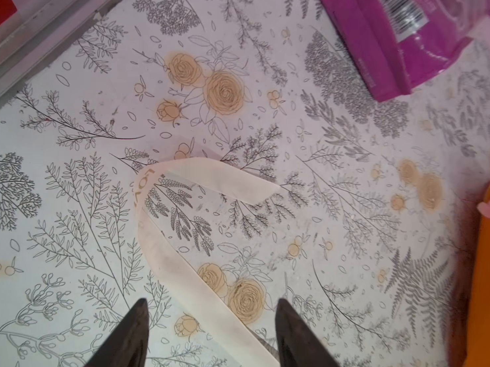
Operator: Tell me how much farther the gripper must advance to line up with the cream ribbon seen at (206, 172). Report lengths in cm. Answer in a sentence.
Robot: The forward offset of the cream ribbon seen at (206, 172) from the gripper's fingertips along the gripper's axis is 12.1cm.
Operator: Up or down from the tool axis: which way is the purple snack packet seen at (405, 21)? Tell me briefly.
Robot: It's up in the gripper's frame.
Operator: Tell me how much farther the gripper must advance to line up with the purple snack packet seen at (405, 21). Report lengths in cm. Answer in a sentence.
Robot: The forward offset of the purple snack packet seen at (405, 21) from the gripper's fingertips along the gripper's axis is 16.8cm.
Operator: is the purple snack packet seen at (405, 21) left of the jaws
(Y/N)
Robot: N
